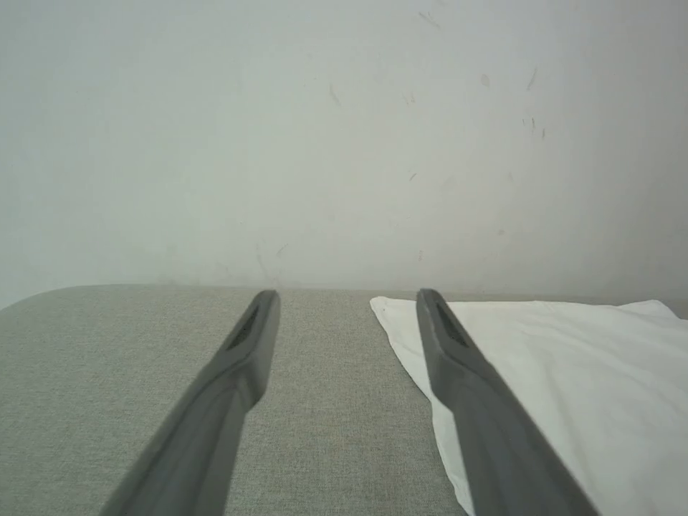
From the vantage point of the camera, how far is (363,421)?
0.254m

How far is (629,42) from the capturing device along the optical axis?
1.361ft

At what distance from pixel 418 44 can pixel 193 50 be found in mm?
280

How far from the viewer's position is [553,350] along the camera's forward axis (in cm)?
32.4

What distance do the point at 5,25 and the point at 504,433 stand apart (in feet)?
2.172

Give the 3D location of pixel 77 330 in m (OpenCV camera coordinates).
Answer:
(-0.268, 0.073, 0.361)

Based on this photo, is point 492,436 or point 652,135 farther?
point 652,135

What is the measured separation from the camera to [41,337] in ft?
1.149

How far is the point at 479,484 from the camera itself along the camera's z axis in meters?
0.063

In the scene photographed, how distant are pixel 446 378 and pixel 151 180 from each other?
1.793 feet

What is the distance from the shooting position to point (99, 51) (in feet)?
1.429

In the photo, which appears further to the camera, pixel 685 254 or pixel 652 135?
pixel 685 254

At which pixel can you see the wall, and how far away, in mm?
(334,142), 483 mm

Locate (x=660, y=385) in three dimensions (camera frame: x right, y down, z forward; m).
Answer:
(0.273, 0.111, 0.284)

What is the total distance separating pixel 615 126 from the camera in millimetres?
464

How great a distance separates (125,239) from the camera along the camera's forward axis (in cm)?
56.5

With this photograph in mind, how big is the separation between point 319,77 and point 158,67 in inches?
8.05

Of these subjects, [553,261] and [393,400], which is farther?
[553,261]
